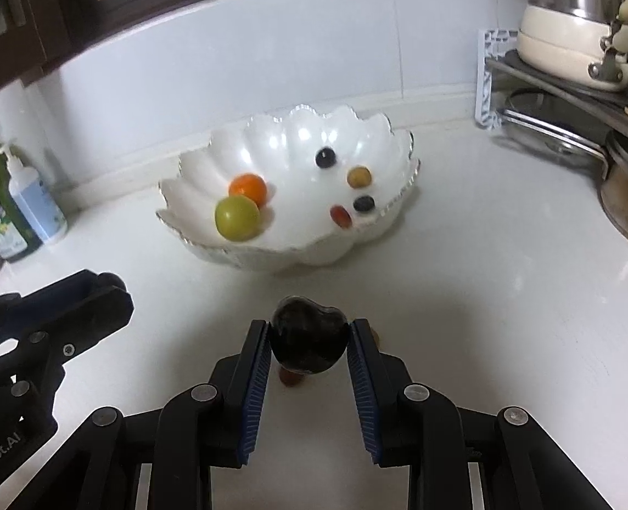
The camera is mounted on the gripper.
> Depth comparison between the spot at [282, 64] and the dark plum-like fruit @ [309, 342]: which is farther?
the spot at [282, 64]
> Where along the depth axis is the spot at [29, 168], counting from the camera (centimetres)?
38.0 cm
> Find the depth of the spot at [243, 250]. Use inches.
10.0 in
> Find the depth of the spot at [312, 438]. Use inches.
8.4 in
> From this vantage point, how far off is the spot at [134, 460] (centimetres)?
6.4 cm
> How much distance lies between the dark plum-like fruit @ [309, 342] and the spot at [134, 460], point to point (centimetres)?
6.7 cm
